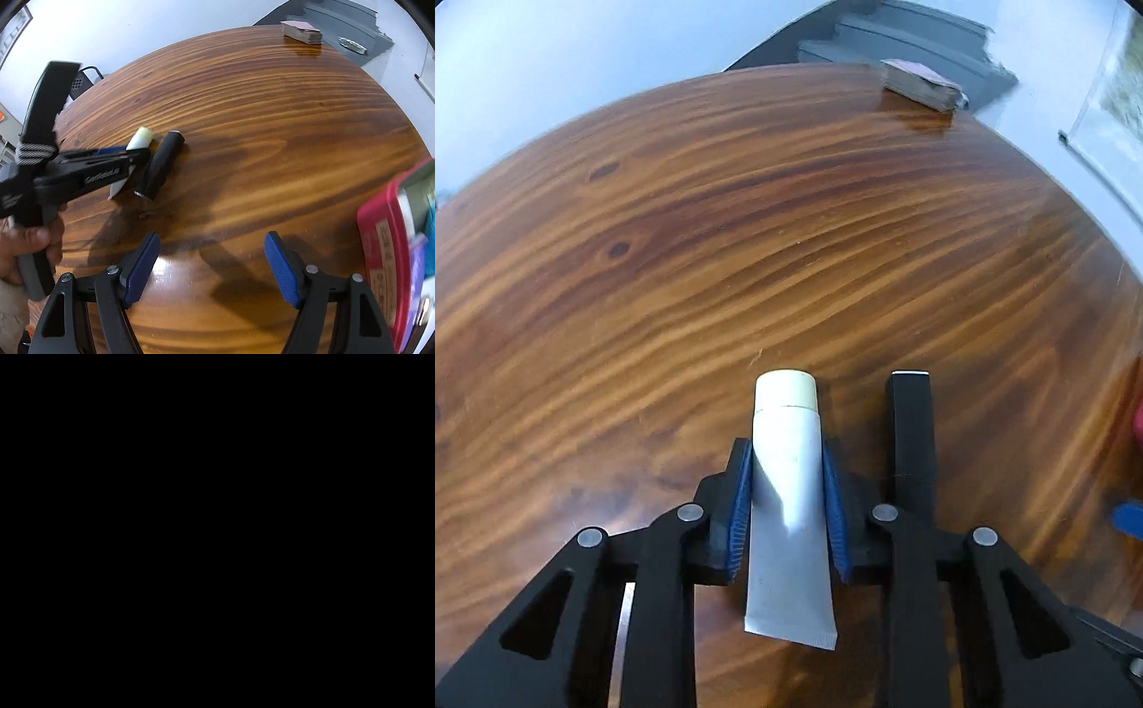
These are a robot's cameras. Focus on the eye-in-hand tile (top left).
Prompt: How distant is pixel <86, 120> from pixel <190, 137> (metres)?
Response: 0.328 metres

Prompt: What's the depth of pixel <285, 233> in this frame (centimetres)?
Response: 13.6 centimetres

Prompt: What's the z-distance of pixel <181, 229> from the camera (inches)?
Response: 6.2 inches

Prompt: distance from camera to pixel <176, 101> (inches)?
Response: 10.0 inches

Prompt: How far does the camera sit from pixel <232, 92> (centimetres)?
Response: 23.6 centimetres

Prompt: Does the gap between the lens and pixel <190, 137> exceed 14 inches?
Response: no

